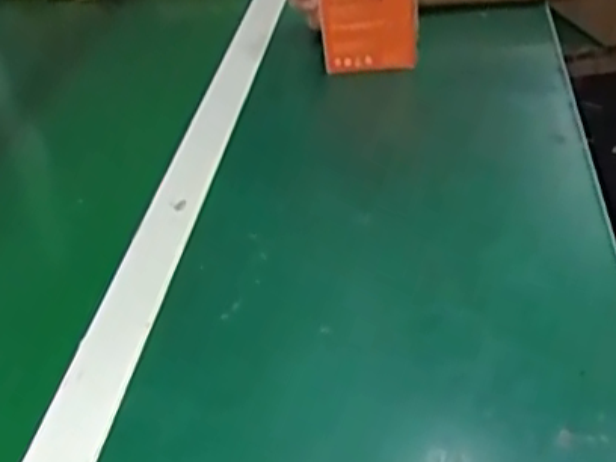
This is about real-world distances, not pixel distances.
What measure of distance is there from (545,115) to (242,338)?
14.29 inches

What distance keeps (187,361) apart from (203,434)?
0.065 meters

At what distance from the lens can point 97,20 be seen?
121.9 cm

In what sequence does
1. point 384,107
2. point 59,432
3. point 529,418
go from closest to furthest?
point 529,418 < point 59,432 < point 384,107

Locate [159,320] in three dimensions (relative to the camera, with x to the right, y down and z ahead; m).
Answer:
(-0.095, 0.058, 0.568)

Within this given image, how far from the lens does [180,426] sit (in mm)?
495

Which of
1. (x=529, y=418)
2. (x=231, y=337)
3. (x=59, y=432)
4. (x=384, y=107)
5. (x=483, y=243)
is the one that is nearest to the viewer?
(x=529, y=418)

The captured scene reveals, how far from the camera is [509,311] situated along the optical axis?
0.544 meters

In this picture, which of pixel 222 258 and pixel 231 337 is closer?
pixel 231 337

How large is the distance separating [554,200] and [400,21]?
298mm

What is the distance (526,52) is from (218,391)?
1.600ft

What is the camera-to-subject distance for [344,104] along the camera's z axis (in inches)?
33.18

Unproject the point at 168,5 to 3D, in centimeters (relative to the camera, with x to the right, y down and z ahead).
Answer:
(-18.1, -29.2, 119.3)

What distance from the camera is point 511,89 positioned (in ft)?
2.628

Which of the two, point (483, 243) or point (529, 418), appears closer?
point (529, 418)

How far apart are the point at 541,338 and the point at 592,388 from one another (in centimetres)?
5.6

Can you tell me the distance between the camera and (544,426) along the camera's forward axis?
447mm

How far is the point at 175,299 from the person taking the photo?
0.585 metres

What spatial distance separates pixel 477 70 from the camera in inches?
33.34

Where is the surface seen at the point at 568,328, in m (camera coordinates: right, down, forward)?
(0.156, 0.058, 0.521)

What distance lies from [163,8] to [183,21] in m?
0.032

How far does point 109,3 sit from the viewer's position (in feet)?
3.962
